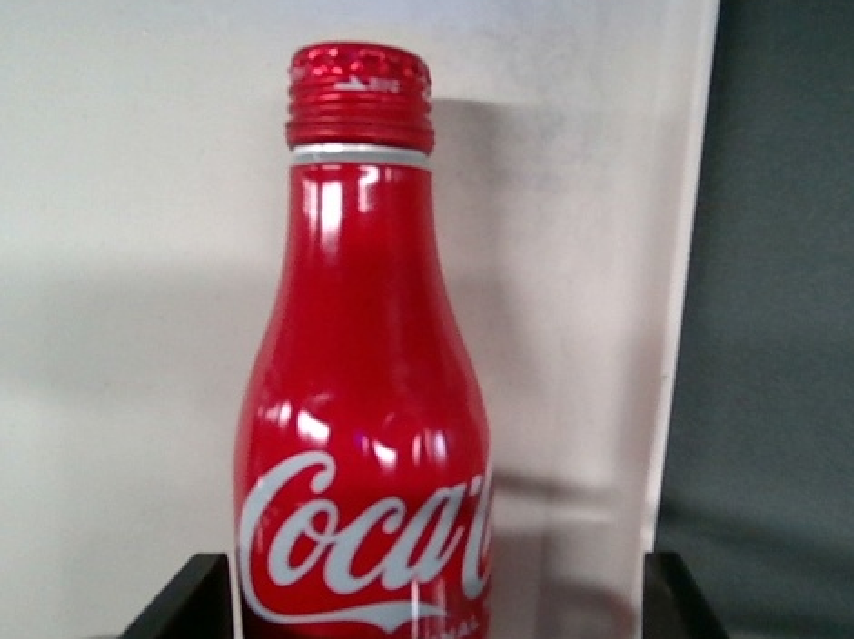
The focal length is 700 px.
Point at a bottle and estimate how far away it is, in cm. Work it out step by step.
Position in the image: (362, 451)
Edges: (246, 401), (480, 401)
Apparent size = 480 - 246 = 234 px
True size ≈ 4.3 cm
Depth = focal length × true size / apparent size = 700 × 4.3 / 234 = 12.9 cm
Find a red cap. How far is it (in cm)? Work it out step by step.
Position in the image: (358, 93)
Edges: (289, 93), (427, 98)
Apparent size = √((427 - 289)² + (98 - 93)²) = 138 px
True size ≈ 2.5 cm
Depth = focal length × true size / apparent size = 700 × 2.5 / 138 = 12.7 cm
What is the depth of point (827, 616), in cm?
16.8
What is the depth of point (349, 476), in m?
0.12
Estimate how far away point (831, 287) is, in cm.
15.9
